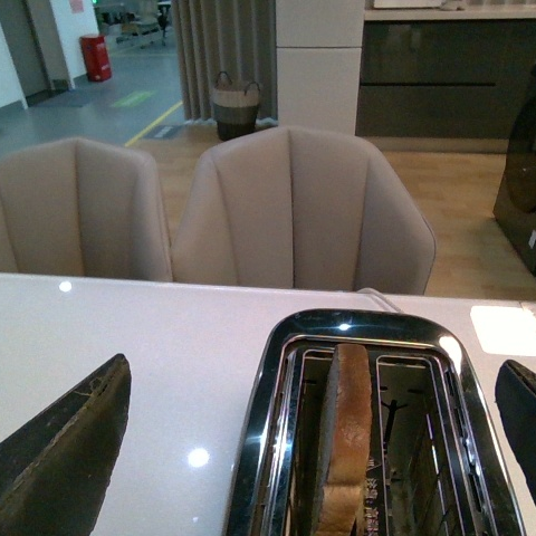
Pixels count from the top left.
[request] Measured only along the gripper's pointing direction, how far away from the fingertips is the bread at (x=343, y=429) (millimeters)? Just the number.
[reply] 75
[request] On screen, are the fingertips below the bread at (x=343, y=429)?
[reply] no
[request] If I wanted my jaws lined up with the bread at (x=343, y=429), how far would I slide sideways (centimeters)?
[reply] 2.5 to the right
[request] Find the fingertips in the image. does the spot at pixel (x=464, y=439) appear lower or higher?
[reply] lower
